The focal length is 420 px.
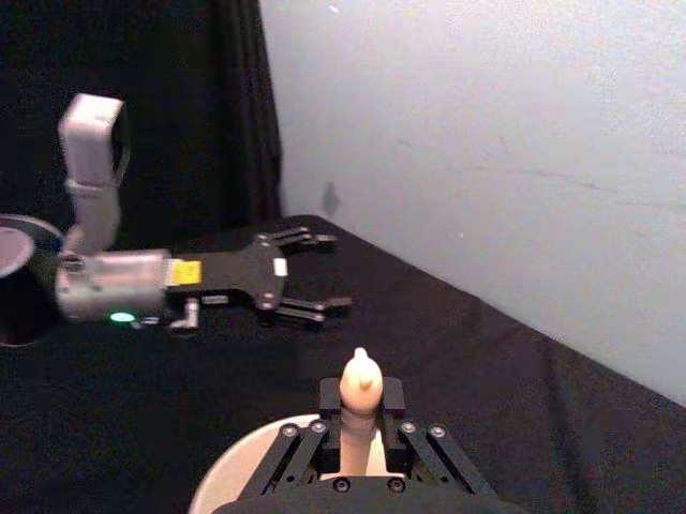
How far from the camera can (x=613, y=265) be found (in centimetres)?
39.9

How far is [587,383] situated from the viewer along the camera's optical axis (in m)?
0.40

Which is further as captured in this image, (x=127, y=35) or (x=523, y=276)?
(x=127, y=35)

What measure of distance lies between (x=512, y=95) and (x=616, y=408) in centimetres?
31.9

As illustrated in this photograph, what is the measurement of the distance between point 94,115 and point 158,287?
140mm

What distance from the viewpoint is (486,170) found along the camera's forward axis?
0.50m

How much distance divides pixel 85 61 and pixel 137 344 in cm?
57.6

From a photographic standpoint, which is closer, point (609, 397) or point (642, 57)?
point (642, 57)

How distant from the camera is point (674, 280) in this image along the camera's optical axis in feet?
1.18

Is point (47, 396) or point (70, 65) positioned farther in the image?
point (70, 65)

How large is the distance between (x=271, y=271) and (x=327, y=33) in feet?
1.65

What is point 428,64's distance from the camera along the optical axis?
20.75 inches

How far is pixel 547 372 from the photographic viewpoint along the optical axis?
416mm

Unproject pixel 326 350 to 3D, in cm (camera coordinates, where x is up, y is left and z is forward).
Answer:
(-10.3, 1.6, 46.7)

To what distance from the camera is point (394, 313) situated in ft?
1.74

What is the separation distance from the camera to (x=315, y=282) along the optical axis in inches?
24.43

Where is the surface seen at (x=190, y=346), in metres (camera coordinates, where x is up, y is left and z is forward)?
(-0.102, 0.171, 0.480)

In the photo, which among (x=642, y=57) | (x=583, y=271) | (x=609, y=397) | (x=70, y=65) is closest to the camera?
(x=642, y=57)

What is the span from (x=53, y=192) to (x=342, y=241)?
1.824ft

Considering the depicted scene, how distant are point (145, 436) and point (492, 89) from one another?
0.48 m

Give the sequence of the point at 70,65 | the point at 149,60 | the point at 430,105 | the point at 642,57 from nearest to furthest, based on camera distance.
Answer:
the point at 642,57 < the point at 430,105 < the point at 70,65 < the point at 149,60

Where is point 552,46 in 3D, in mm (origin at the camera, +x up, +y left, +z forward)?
(199, -199, 393)

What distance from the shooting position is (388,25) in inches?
22.30
